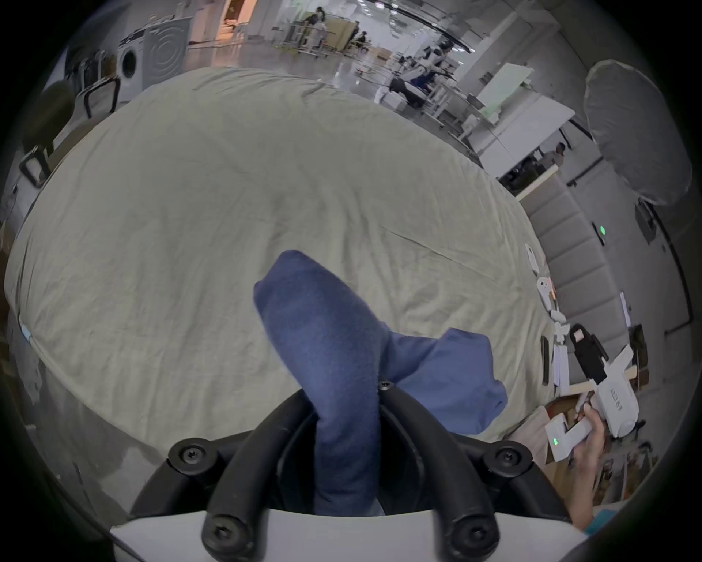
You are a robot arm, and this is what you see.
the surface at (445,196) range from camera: 21.5 inches
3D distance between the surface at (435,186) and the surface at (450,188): 3.5 inches
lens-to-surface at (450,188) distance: 23.1 inches
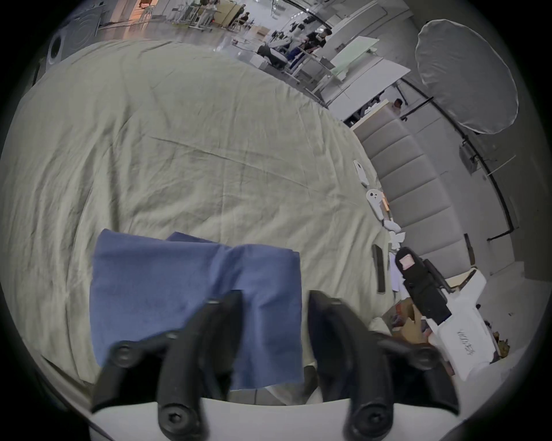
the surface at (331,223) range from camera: 15.2 inches
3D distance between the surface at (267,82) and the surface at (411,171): 33.5 inches
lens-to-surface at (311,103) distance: 29.9 inches
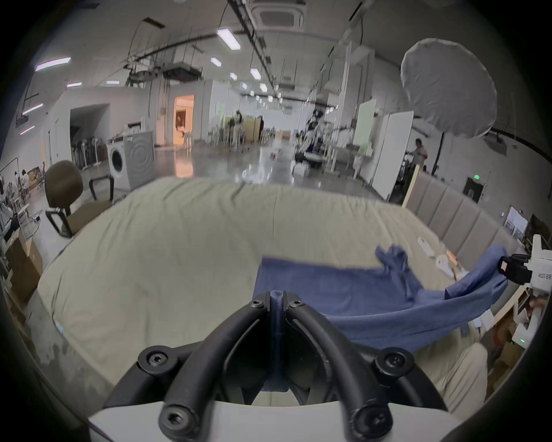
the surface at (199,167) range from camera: 124.9 inches
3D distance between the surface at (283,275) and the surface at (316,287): 3.7 inches
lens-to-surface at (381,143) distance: 113.8 inches
